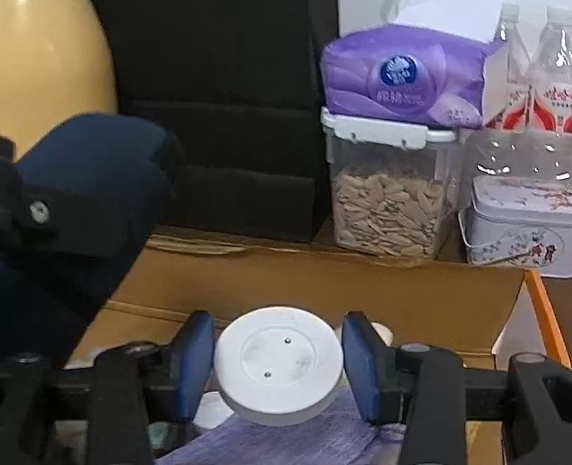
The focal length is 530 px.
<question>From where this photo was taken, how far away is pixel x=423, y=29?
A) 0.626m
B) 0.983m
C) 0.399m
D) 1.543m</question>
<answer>C)</answer>
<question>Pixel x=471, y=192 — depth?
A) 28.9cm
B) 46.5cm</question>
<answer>B)</answer>
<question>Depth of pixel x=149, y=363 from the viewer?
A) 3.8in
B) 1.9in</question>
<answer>A)</answer>
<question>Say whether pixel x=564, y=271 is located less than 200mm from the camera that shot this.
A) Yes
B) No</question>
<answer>B)</answer>
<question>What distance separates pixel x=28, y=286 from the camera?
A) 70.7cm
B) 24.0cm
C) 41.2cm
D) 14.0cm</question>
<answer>D)</answer>
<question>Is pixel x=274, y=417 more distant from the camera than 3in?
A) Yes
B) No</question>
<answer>A)</answer>
